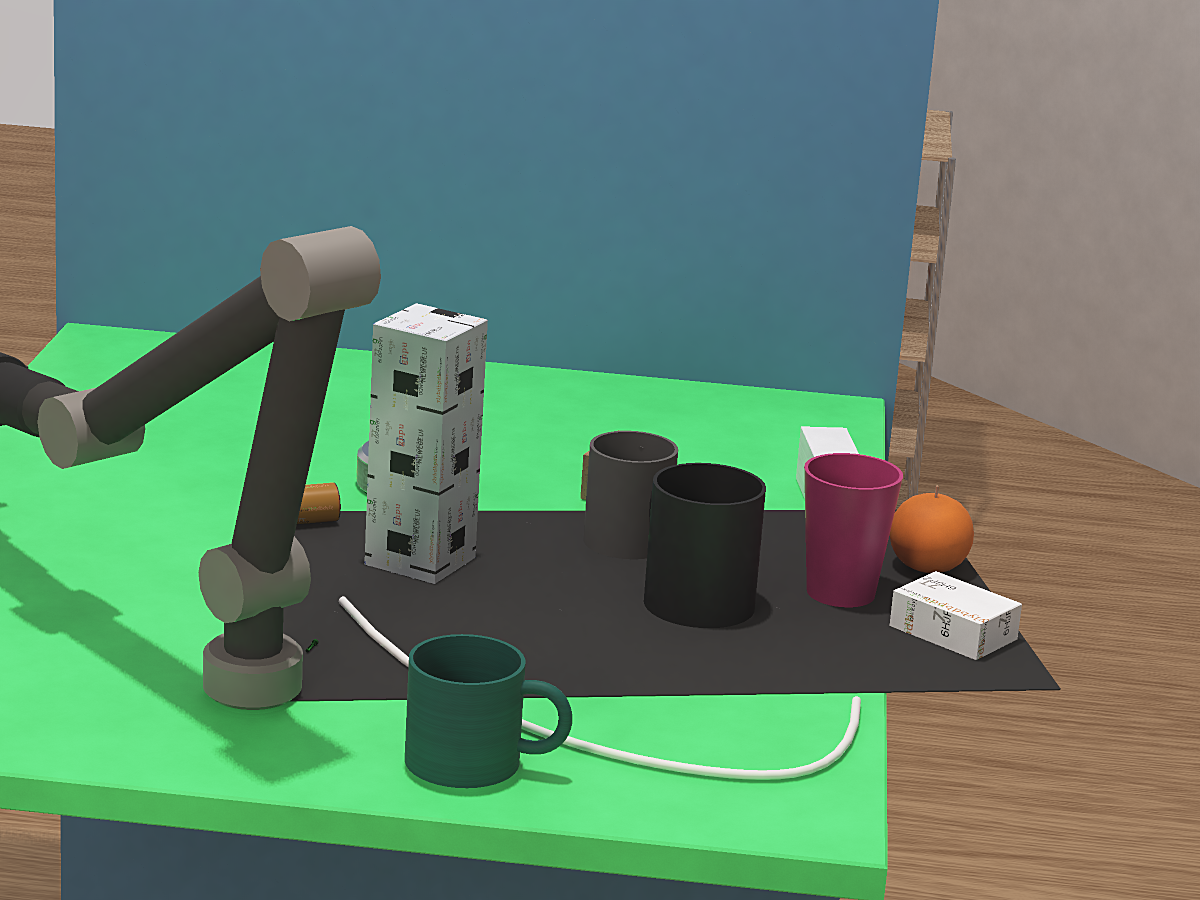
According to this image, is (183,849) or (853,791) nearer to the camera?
(853,791)

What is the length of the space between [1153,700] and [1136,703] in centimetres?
3.2

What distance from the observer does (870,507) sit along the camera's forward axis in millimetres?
2145

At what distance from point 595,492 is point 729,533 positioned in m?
0.179

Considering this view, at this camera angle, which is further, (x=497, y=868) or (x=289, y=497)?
(x=497, y=868)

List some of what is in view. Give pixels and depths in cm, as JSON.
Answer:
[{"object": "cup", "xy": [847, 525], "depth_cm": 215.1}]

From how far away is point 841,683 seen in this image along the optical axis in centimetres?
205.1

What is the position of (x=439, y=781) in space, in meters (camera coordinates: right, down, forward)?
(-0.111, 0.230, 1.859)

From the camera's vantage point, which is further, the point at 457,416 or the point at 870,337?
the point at 870,337

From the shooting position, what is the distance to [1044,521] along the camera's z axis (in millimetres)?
4732

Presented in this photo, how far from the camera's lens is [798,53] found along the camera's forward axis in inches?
100.75

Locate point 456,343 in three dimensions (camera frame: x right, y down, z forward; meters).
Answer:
(-0.113, -0.084, 2.116)

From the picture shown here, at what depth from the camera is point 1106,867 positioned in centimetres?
358.4

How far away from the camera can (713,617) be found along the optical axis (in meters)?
2.127

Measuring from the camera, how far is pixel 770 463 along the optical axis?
2.484m

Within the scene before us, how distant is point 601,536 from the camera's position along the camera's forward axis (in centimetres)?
225.1

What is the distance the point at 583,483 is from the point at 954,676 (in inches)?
17.00

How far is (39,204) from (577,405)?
12.532 ft
